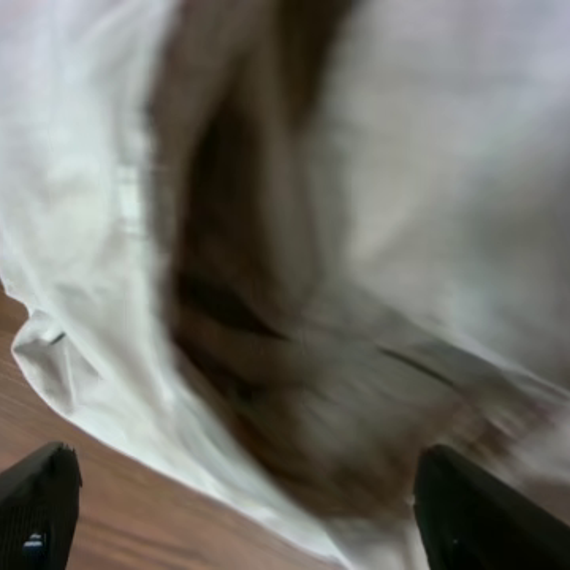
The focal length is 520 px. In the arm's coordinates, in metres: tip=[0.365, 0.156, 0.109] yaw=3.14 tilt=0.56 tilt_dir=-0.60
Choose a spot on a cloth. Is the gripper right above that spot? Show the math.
Cloth: at (371, 214)
Going straight down, the gripper lands at: (388, 340)
Error right in the picture ~ -0.007 m
Error up in the picture ~ 0.048 m
Picture right, in the arm's axes = (cos(yaw), sin(yaw)) = (cos(3.14), sin(3.14)) = (-1.000, 0.002)
Picture up, in the arm's axes = (-sin(yaw), cos(yaw)) = (-0.002, -1.000)
Move = error right * picture right + error up * picture up = -0.007 * (-1.000, 0.002) + 0.048 * (-0.002, -1.000) = (0.007, -0.048) m
Goal = tip + move = (0.365, 0.156) + (0.007, -0.048) = (0.372, 0.108) m
Distance to move = sqrt(0.007**2 + (-0.048)**2) = 0.049 m
Lined up (within 0.02 m)? 0.049 >= 0.02, so no
